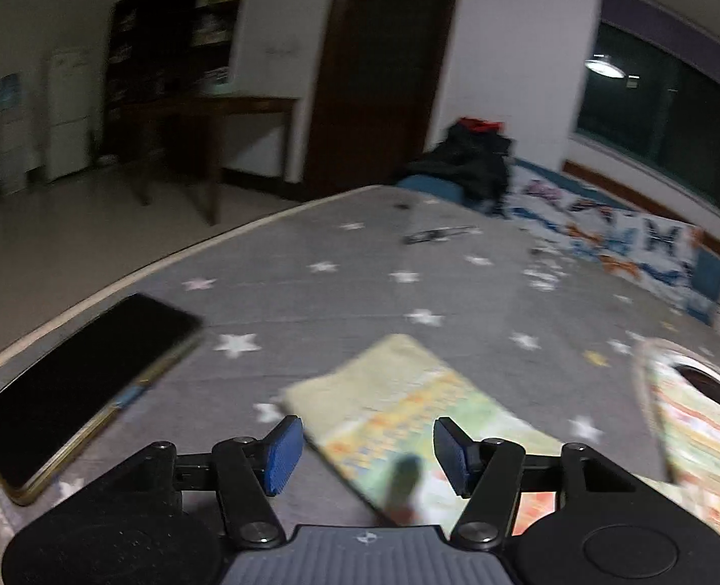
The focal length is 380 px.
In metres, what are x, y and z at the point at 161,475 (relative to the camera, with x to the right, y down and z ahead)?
(-0.049, 0.043, 0.074)

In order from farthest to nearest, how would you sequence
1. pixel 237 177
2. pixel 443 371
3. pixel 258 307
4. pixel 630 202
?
pixel 237 177 → pixel 630 202 → pixel 258 307 → pixel 443 371

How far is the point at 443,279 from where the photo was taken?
370 millimetres

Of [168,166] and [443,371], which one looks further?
[168,166]

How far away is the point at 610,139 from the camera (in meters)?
2.130

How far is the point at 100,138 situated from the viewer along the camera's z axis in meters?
3.266

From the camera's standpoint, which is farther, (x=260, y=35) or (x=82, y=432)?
(x=260, y=35)

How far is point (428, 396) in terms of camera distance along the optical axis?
0.209 meters

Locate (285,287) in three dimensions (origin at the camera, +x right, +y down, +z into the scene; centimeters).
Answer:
(-6.1, -0.4, 30.6)

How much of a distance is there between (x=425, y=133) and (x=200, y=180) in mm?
1936

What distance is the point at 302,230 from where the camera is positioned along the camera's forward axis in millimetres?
420

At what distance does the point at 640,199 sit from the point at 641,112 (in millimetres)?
742

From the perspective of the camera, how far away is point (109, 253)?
5.610ft

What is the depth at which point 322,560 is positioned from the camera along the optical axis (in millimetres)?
48

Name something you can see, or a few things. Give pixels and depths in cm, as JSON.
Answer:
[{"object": "outstretched sleeve", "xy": [407, 407], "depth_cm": 20.0}]

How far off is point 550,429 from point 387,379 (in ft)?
0.371

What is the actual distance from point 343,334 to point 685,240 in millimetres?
2087

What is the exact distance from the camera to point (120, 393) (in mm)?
166
